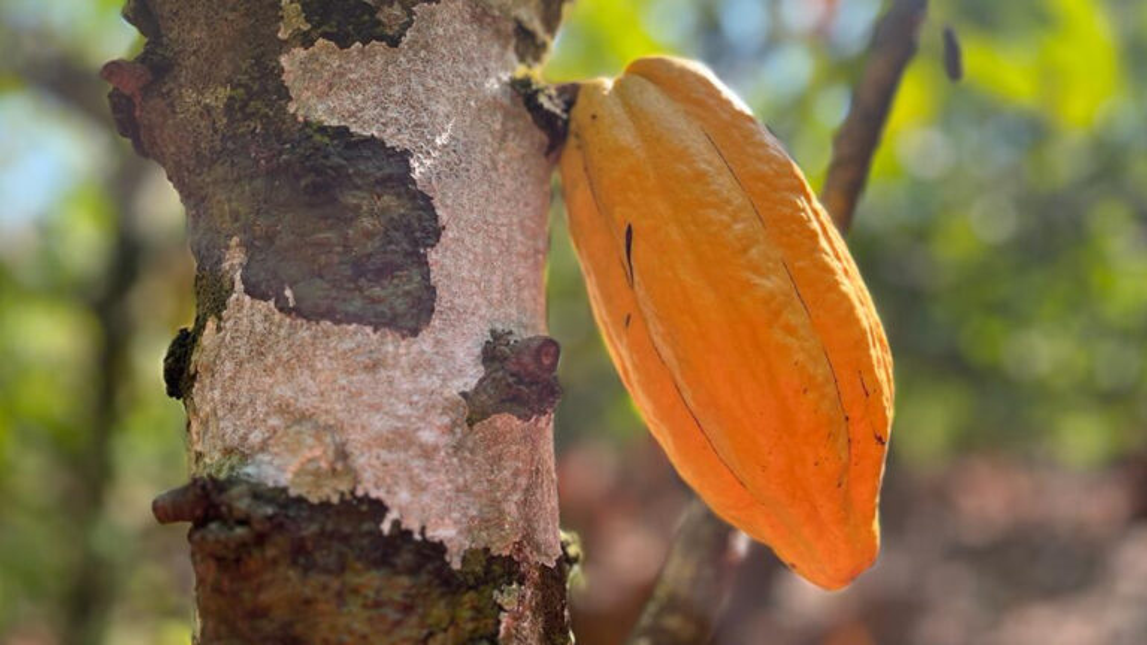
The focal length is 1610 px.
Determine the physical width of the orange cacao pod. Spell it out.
Eighty millimetres.

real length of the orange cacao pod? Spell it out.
One hundred seventy millimetres.

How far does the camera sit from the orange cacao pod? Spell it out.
Four hundred eighty-eight millimetres.

